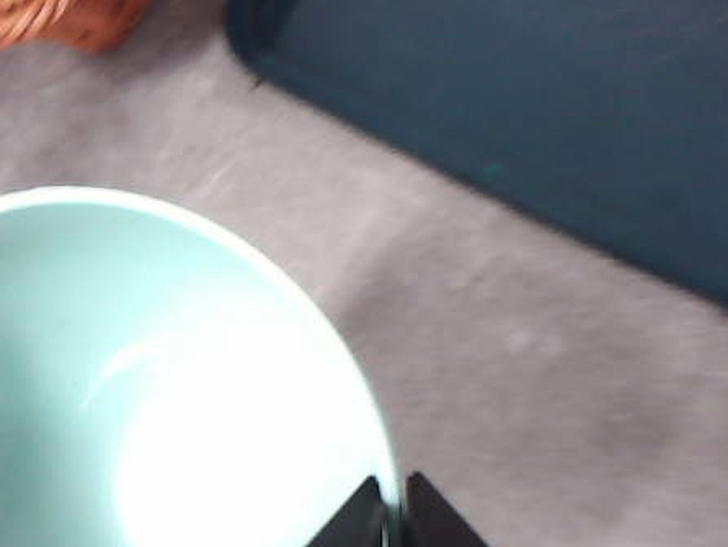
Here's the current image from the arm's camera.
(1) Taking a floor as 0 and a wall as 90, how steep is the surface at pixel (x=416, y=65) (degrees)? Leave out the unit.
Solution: 1
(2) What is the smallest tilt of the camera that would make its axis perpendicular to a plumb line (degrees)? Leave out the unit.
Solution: 69
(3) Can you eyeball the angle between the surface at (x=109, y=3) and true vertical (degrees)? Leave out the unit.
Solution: 18
